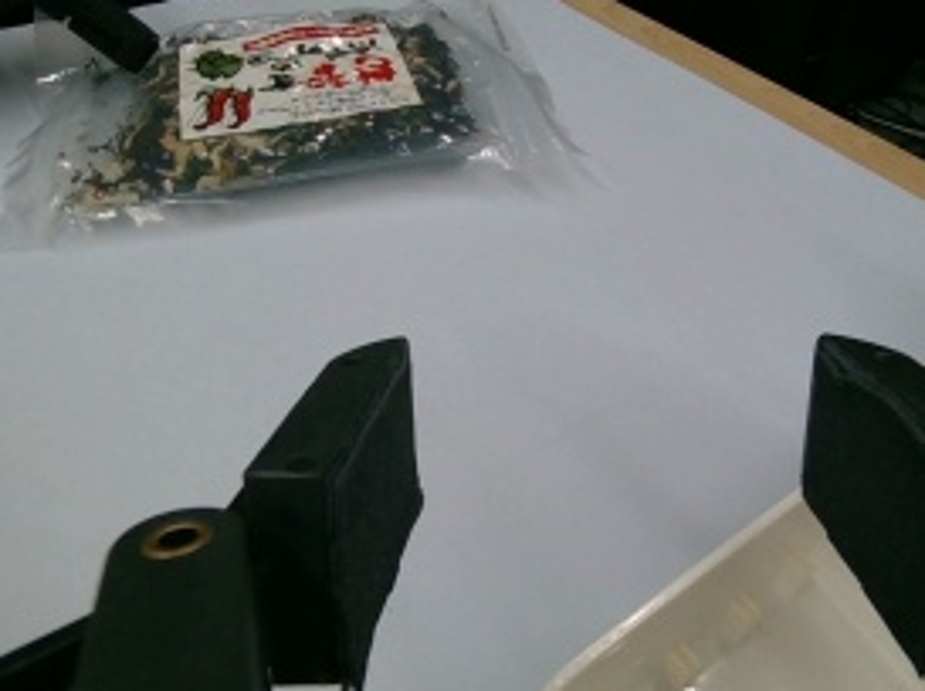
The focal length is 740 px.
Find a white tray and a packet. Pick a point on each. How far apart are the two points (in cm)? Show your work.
White tray: at (757, 658), depth ≈ 21.7 cm
Packet: at (276, 99), depth ≈ 38.9 cm
Gap in the image plane ≈ 30.2 cm
Depth gap = 38.9 - 21.7 = 17.2 cm
Distance = √(gap in the image plane² + depth gap²) = √(30.2² + 17.2²) = 34.8 cm
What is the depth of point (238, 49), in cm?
42.4
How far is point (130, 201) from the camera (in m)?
0.344
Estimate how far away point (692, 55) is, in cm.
54.4
